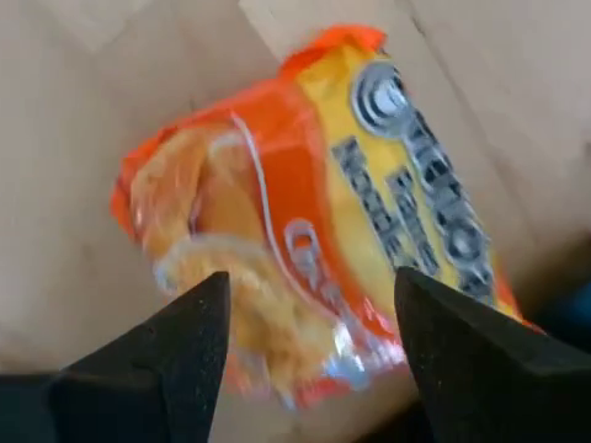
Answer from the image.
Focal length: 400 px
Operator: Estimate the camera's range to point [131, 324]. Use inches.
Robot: approximately 5.2 inches
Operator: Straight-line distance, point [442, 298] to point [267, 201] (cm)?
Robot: approximately 4.2 centimetres
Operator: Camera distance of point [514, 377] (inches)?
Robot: approximately 2.4 inches
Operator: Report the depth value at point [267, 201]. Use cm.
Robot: approximately 8.8 centimetres
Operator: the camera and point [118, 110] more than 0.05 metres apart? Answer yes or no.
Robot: yes
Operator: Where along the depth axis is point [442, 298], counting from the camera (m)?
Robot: approximately 0.084 metres
